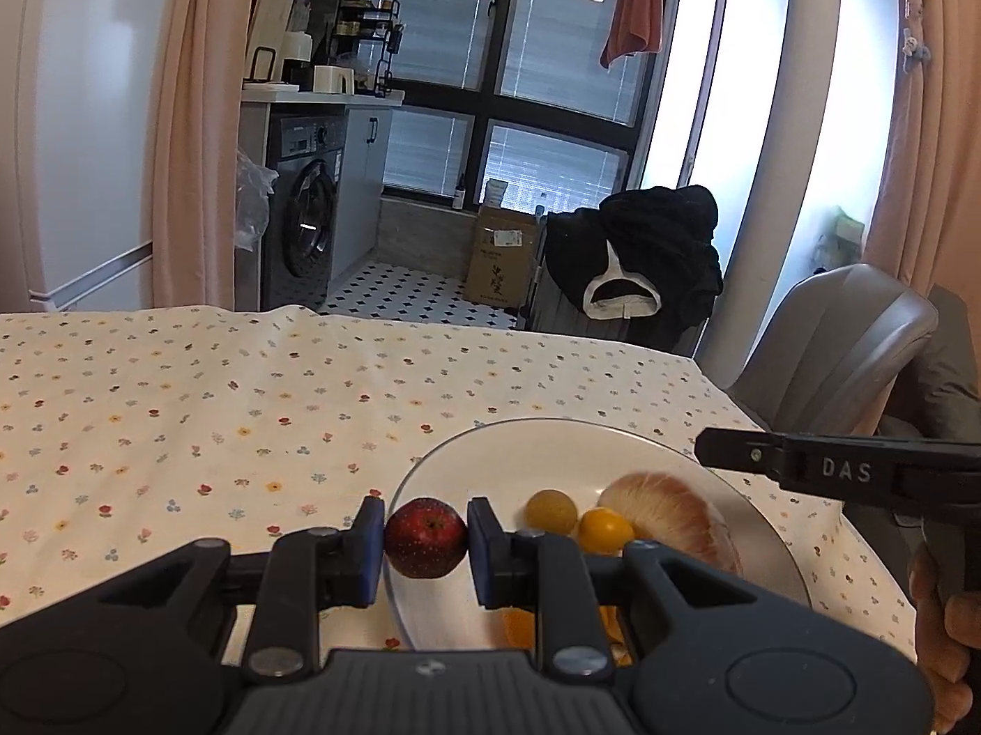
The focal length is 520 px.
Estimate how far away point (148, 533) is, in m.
0.210
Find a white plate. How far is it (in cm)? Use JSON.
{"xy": [505, 460], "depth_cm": 26.3}
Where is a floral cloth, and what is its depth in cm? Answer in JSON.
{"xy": [48, 454], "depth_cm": 23.5}
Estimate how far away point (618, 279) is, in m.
1.074
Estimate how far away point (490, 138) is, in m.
2.469
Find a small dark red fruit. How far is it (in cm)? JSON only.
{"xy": [424, 536], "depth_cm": 12.6}
